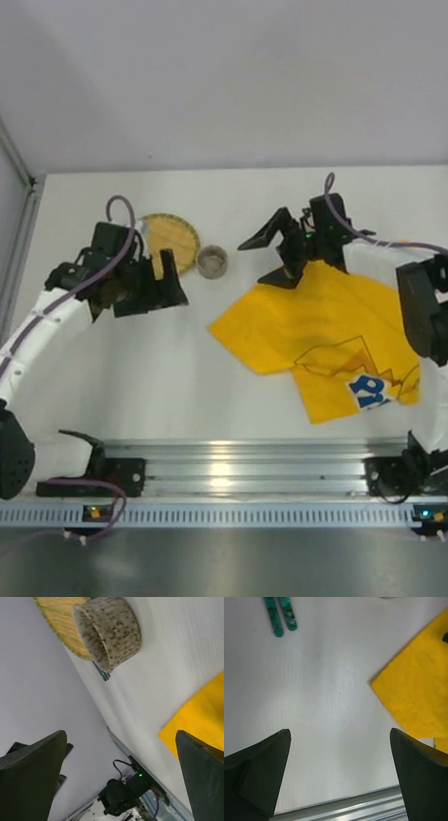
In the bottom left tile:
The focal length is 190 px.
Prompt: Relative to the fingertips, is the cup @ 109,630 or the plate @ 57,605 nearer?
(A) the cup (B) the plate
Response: A

